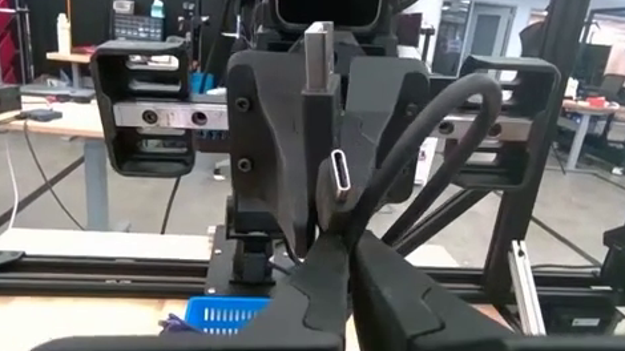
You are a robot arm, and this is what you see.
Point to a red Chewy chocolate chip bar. The camera can't see the red Chewy chocolate chip bar from here.
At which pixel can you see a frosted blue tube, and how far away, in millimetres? I'd need a view that shows the frosted blue tube, and this one doesn't.
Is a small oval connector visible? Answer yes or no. yes
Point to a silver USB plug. (x=318, y=48)
